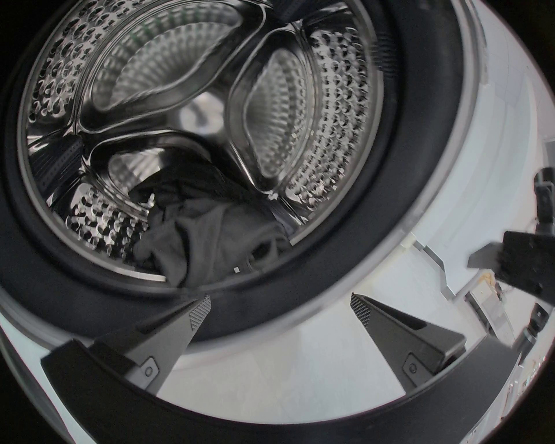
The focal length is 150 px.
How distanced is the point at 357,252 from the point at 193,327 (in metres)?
0.15

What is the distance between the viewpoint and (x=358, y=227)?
13.9 centimetres

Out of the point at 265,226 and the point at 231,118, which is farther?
the point at 231,118

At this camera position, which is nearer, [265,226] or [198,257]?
[198,257]

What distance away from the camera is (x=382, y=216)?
0.12 metres

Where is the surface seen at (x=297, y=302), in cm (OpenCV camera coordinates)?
(2.0, 7.9, 13.4)

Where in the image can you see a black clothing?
(203, 231)

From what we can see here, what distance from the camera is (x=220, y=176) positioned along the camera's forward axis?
0.21 metres

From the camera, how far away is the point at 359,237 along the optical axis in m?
0.14

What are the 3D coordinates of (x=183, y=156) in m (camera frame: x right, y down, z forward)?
(-0.168, -0.117, 0.231)

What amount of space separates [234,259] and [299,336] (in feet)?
1.44

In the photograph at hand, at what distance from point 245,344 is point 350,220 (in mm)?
159

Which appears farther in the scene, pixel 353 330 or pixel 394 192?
pixel 353 330

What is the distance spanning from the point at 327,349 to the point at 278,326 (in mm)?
438

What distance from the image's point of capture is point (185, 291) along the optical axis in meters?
0.13

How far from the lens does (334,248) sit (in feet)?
0.50

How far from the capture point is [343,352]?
0.38m

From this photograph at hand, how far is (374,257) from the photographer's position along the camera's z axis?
0.406 feet
